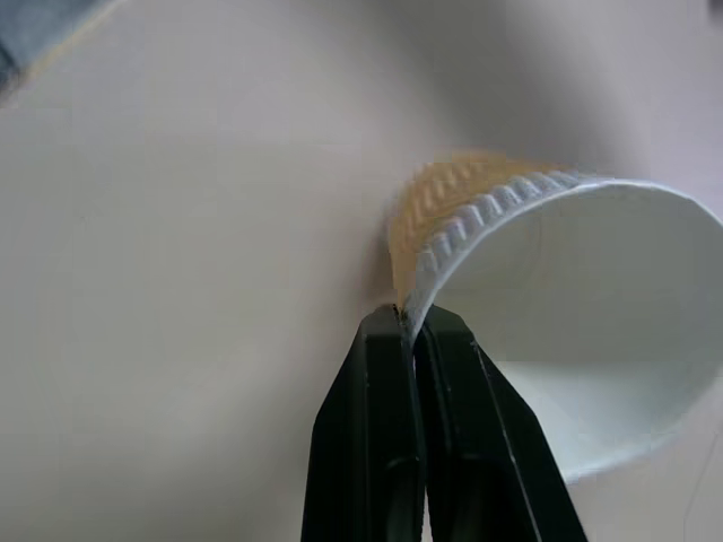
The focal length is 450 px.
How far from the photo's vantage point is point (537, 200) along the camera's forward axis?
0.256 feet

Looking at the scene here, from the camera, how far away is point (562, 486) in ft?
0.189

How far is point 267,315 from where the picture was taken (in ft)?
0.536

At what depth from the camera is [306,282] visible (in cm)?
17.0

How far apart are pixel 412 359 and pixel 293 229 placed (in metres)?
0.107

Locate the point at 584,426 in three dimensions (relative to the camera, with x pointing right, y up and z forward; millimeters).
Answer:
(55, -37, 106)

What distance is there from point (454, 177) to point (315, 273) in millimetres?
68

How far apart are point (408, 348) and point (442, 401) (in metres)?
0.010

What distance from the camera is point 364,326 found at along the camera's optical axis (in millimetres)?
77

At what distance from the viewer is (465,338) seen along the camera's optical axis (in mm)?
73

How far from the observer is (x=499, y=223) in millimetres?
79

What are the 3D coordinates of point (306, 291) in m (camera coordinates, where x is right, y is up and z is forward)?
(-0.019, -0.008, 0.170)

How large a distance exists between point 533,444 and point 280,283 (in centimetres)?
11.9

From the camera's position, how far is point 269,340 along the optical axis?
0.163 meters

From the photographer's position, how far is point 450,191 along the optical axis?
0.359ft

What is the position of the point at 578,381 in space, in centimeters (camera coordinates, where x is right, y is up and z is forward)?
(5.7, -2.8, 11.3)
